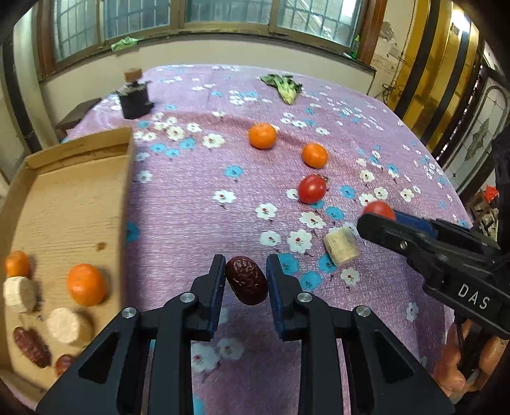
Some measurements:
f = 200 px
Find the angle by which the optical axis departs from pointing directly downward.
38 degrees
